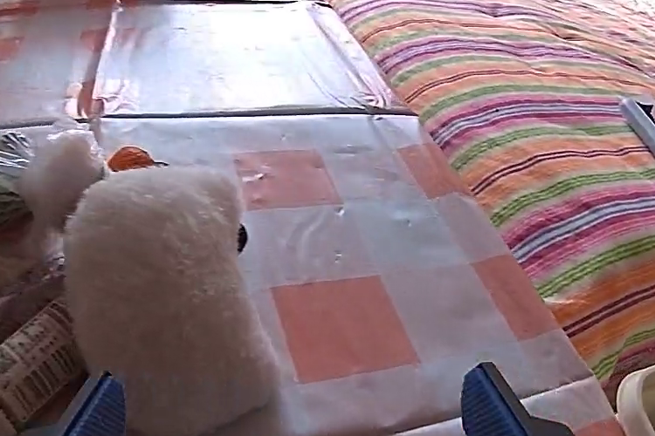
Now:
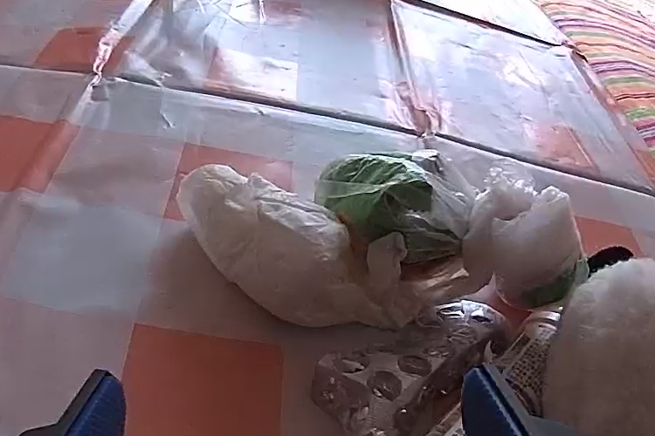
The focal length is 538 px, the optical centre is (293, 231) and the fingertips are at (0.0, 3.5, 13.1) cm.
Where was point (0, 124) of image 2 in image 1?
out of view
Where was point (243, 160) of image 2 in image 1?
out of view
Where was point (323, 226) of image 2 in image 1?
out of view
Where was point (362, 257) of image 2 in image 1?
out of view
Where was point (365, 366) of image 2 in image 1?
out of view
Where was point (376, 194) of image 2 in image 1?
out of view
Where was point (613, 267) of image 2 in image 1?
[105, 181]
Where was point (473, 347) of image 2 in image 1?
[47, 284]
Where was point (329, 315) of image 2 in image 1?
out of view
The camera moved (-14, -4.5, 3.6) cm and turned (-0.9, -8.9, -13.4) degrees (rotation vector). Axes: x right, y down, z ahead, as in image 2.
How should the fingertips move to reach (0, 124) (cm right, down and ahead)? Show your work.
Same point in image 1: out of view, so can't triangulate
Depth: about 25.3 cm
Right of the camera: about -15.7 cm
Down from the camera: about -5.7 cm
Offset = (right, down, depth) - fingertips = (-15.7, -5.7, 25.3) - (0.0, 3.5, 13.1) = (-15.7, -9.2, 12.2) cm
Between the fingers? no
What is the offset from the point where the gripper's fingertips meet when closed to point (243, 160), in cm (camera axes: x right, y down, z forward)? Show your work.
Same point in image 1: out of view, so can't triangulate
Depth: about 27.0 cm
Right of the camera = (x - centre x) * depth / focal length = (243 - 293) * 27.0 / 538 = -2.5 cm
Down from the camera = (y - centre y) * depth / focal length = (160 - 231) * 27.0 / 538 = -3.6 cm
Offset = (right, down, depth) - fingertips = (-2.5, -3.6, 27.0) - (0.0, 3.5, 13.1) = (-2.5, -7.1, 13.9) cm
Between the fingers? no
